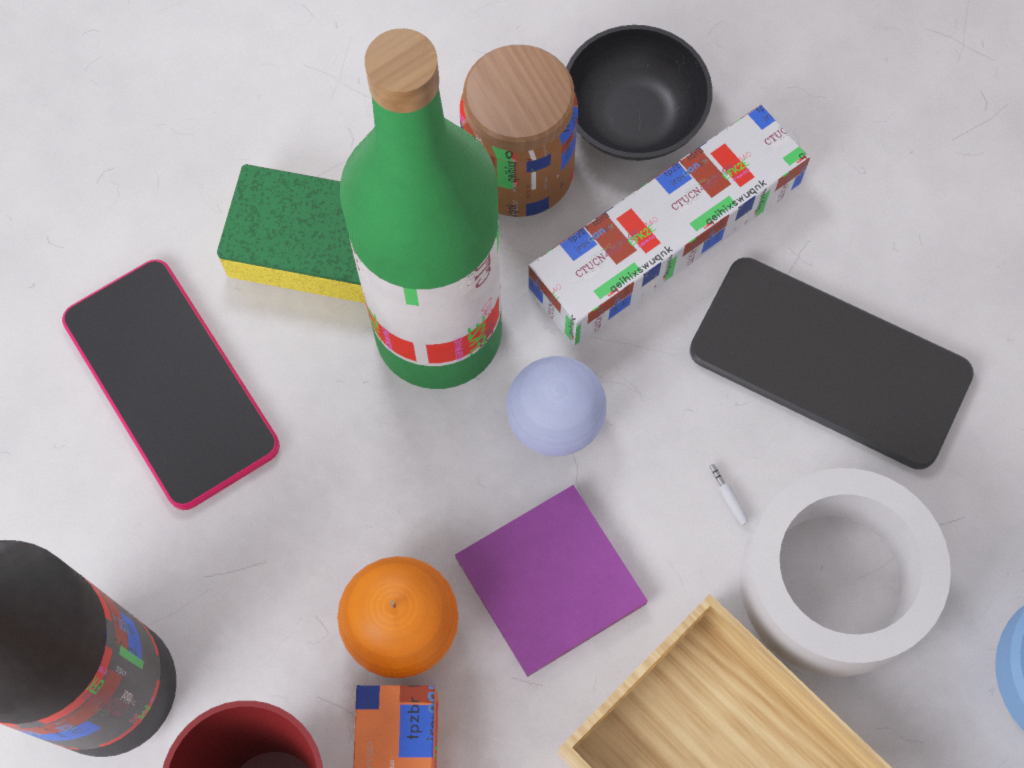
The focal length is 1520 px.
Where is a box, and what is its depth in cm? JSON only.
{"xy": [667, 224], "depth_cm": 88.4}
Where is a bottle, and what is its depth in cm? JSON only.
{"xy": [423, 223], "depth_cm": 70.1}
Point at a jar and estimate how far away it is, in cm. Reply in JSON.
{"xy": [523, 125], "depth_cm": 84.1}
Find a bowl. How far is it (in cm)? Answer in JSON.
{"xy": [639, 92], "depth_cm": 95.3}
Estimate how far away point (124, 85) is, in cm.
96.2
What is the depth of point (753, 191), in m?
0.891
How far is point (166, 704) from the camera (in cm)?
82.0
